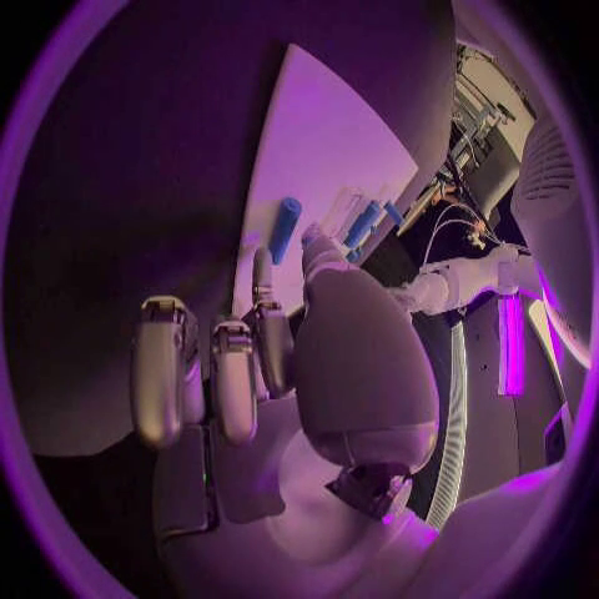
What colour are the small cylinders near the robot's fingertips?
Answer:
The small cylinders are blue.
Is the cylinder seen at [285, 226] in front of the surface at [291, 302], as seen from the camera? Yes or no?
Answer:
Yes.
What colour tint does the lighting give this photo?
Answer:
A purple tint
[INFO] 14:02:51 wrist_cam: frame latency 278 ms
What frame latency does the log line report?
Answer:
278 ms
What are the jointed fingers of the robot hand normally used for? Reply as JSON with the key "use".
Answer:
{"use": "gripping and handling objects"}
